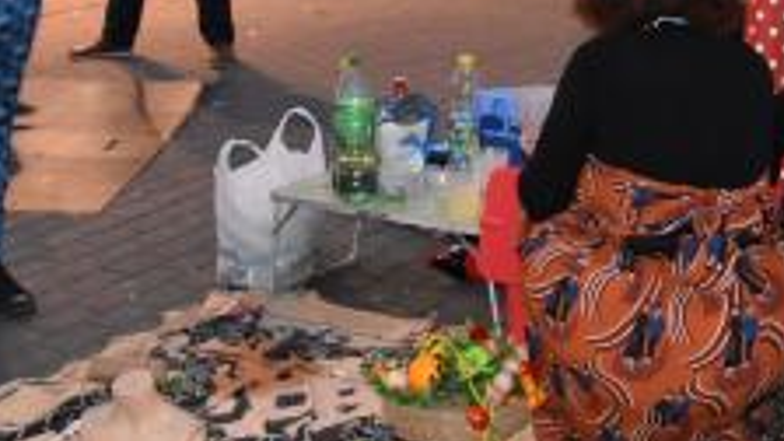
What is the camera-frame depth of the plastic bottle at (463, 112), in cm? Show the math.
Edges: (461, 52), (463, 172)
Actual size across the line of sight ~ 36.8 cm
Apparent size = sqrt((463 - 461)**2 + (172 - 52)**2) = 120 px
Focal length ~ 1730 px
Depth = focal length * actual size / apparent size = 1730 * 36.8 / 120 = 530.5 cm
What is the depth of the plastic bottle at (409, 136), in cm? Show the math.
Edges: (405, 77), (396, 196)
Actual size across the line of sight ~ 36.0 cm
Apparent size = sqrt((405 - 396)**2 + (196 - 77)**2) = 119 px
Depth = focal length * actual size / apparent size = 1730 * 36.0 / 119 = 523.4 cm
